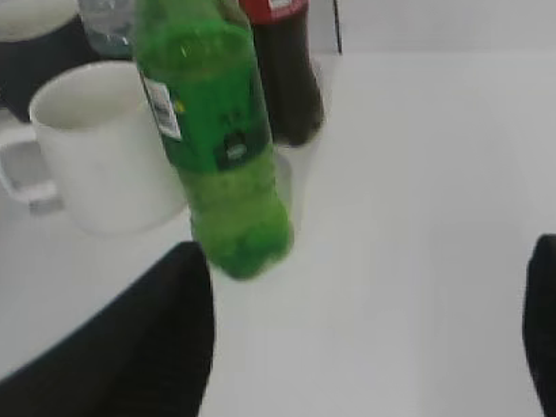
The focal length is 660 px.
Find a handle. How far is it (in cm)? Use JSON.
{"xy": [25, 135], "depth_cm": 40.2}
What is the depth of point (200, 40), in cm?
29.2
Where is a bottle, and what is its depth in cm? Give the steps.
Position in the image: (193, 34)
Edge pixels: (146, 91), (254, 56)
Apparent size = √((254 - 146)² + (91 - 56)²) = 114 px
Real size ≈ 5.1 cm
Depth = focal length × real size / apparent size = 660 × 5.1 / 114 = 29.5 cm
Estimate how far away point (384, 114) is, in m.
0.532
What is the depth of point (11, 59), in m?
0.469
